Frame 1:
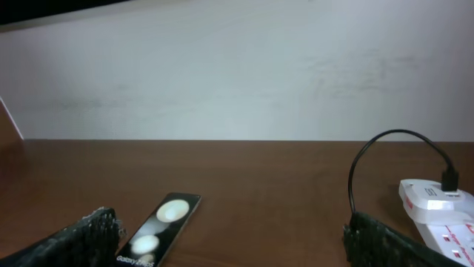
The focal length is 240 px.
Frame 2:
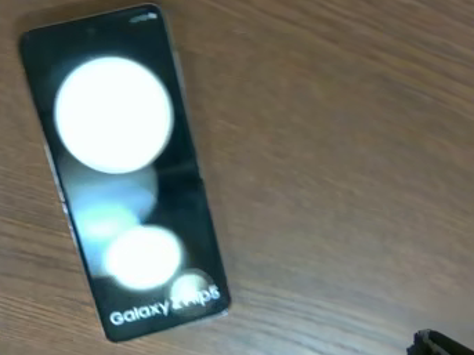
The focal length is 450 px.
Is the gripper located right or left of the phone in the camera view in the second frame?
Right
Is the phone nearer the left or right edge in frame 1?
Left
